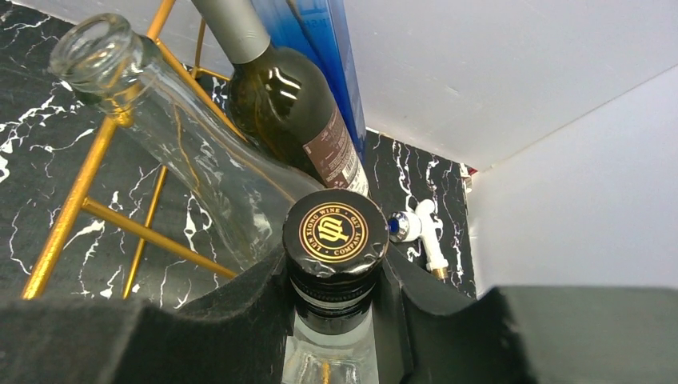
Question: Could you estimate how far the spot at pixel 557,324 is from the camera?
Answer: approximately 3.1 centimeters

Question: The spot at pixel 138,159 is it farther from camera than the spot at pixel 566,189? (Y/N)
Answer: N

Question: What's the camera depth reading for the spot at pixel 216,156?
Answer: approximately 16.0 centimeters

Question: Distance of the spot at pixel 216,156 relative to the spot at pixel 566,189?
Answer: approximately 45.1 centimeters

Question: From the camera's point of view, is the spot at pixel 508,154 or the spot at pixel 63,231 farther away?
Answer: the spot at pixel 508,154

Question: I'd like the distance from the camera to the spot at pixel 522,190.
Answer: approximately 50.5 centimeters

